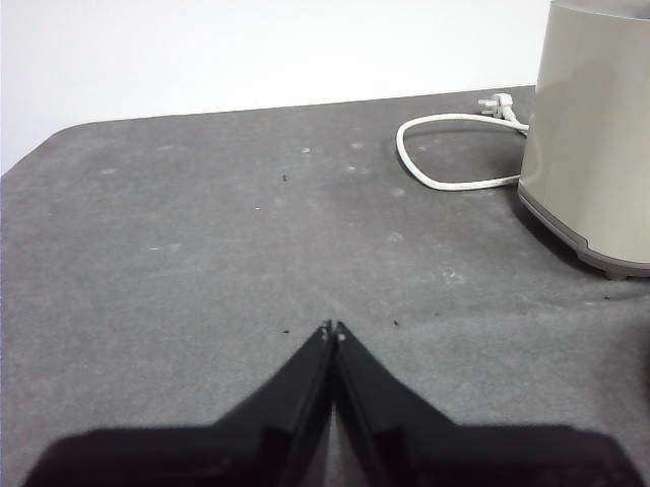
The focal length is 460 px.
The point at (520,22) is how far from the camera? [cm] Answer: Estimated at 71.3 cm.
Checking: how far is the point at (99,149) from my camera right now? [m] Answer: Depth: 0.620 m.
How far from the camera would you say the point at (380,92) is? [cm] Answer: 75.4 cm, roughly.
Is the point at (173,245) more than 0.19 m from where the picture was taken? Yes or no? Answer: Yes.
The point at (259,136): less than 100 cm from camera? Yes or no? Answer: Yes.
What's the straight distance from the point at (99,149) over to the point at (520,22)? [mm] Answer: About 645 mm, straight-line.
